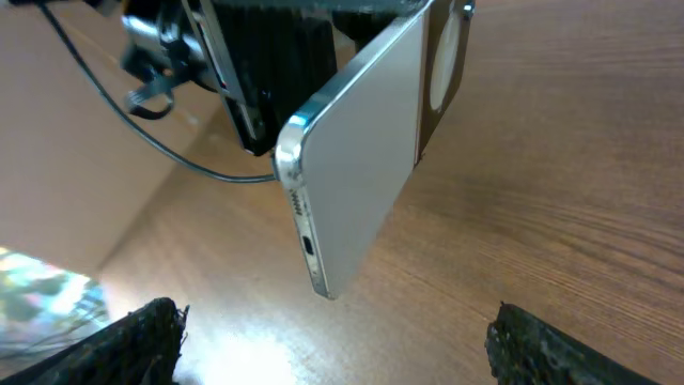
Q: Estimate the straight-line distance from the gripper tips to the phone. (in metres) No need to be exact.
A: Distance is 0.05 metres.
